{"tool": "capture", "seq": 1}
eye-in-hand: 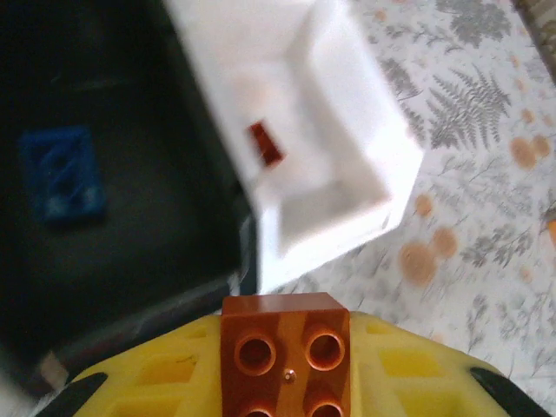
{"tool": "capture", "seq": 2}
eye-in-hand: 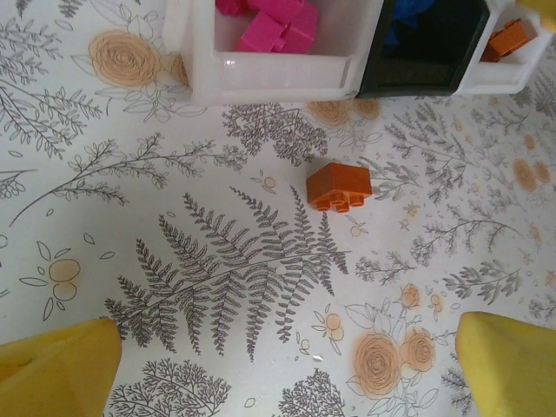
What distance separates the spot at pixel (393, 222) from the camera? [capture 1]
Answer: Relative to the camera, the spot at pixel (393, 222) sits at a depth of 24.8 cm.
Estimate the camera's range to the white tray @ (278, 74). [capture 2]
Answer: The camera sees the white tray @ (278, 74) at a depth of 20.6 cm.
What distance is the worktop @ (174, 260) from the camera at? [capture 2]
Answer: The depth of the worktop @ (174, 260) is 18.6 cm.
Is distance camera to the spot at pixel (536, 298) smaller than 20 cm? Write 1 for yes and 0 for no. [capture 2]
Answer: 0
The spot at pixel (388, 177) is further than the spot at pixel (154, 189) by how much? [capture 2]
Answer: The extra depth of the spot at pixel (388, 177) over the spot at pixel (154, 189) is 8.6 cm.
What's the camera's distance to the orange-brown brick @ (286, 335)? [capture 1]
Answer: The distance between the camera and the orange-brown brick @ (286, 335) comes out to 7.2 cm.
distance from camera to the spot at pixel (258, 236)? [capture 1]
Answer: Measured from the camera, the spot at pixel (258, 236) is 17.1 cm away.
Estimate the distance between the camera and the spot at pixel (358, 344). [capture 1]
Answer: The distance between the lens and the spot at pixel (358, 344) is 7.2 cm.
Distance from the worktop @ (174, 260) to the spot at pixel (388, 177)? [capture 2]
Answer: The actual distance between the spot at pixel (388, 177) and the worktop @ (174, 260) is close to 18.2 cm.
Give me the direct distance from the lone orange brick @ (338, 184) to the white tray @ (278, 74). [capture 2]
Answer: In the real scene, the lone orange brick @ (338, 184) and the white tray @ (278, 74) are separated by 7.7 cm, point to point.
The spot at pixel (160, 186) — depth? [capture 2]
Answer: Seen from the camera, the spot at pixel (160, 186) lies at a depth of 19.4 cm.
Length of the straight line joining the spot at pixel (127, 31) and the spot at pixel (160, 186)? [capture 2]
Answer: Between the spot at pixel (127, 31) and the spot at pixel (160, 186), the distance is 10.4 cm.
